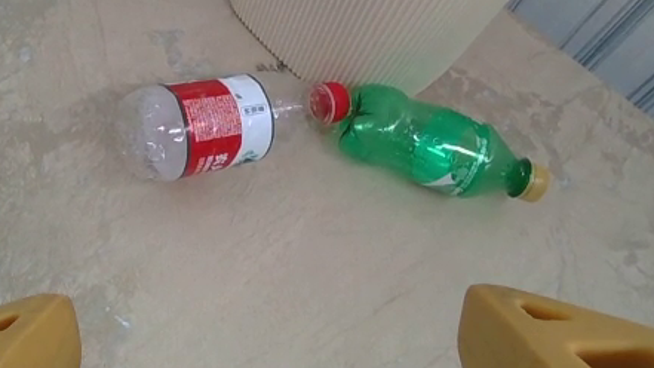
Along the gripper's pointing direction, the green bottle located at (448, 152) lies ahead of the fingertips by 29.4 centimeters.
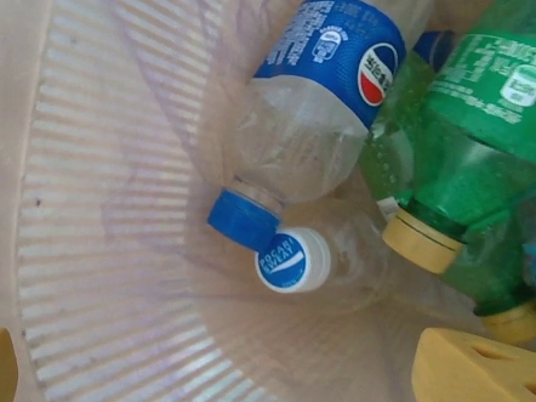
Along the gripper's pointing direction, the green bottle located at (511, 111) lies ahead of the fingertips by 9.8 centimeters.
